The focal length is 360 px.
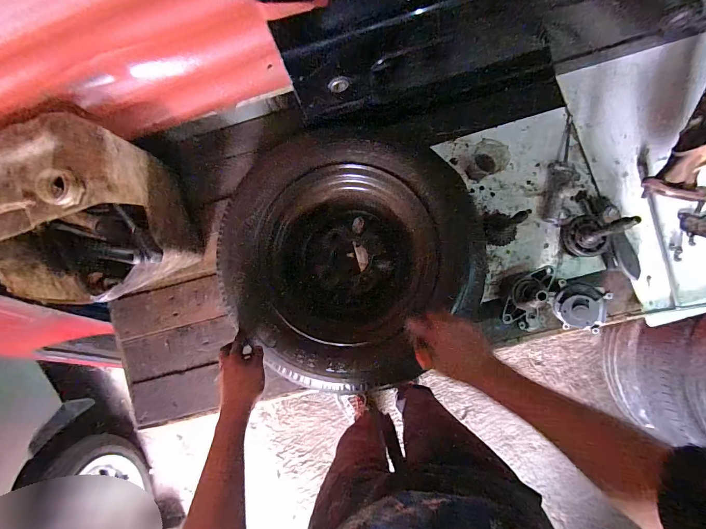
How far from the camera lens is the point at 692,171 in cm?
66.2

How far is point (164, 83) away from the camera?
1.975ft

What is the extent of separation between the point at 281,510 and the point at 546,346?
1166 mm

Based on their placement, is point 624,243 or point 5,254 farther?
point 624,243

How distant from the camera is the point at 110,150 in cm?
59.4

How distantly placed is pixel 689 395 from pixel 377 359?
907 mm

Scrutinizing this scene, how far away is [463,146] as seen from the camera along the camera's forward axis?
2.572 ft

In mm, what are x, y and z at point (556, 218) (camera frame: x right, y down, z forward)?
(418, -95, 745)

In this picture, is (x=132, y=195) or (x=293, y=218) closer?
(x=132, y=195)

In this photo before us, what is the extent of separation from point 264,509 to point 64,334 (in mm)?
965

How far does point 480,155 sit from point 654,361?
88.2 centimetres

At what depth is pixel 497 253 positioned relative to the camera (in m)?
0.764

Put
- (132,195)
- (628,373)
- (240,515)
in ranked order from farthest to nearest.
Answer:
(628,373)
(132,195)
(240,515)

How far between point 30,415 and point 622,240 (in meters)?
1.749

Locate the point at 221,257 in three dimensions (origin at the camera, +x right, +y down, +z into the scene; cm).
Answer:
(-24.5, -1.3, 67.6)

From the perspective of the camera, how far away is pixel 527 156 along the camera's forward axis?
78.2 centimetres

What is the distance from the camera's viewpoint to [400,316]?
67.3 cm

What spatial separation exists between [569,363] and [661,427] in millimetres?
332

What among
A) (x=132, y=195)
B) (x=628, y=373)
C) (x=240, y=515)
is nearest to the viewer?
(x=240, y=515)

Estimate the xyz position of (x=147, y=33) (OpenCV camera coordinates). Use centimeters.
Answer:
(-29.1, -32.6, 51.3)

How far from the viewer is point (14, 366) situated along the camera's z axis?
115.5 cm

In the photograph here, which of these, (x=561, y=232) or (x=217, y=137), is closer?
(x=561, y=232)

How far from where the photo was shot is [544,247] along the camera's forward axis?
29.59 inches
